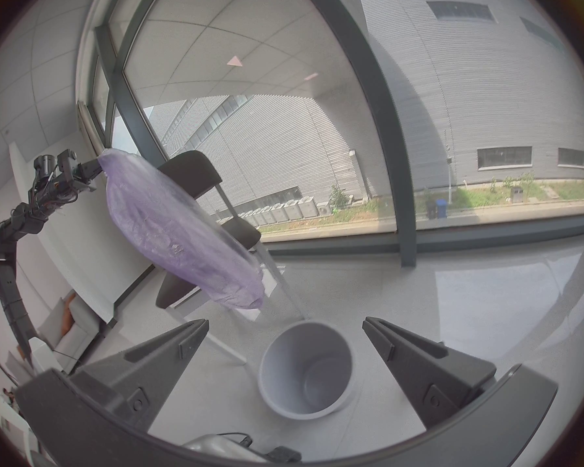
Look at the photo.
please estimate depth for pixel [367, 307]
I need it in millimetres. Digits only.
573

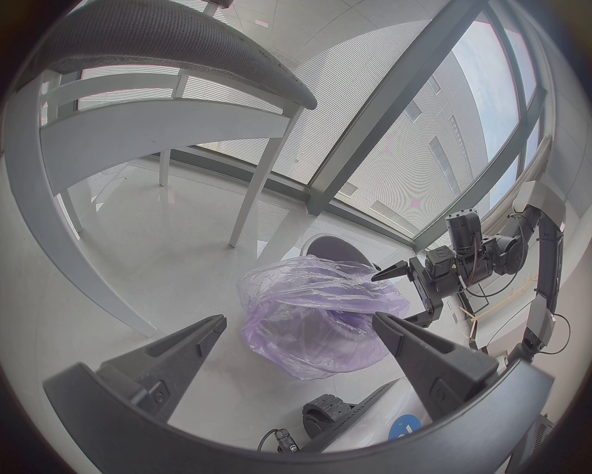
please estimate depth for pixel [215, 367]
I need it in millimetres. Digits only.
254

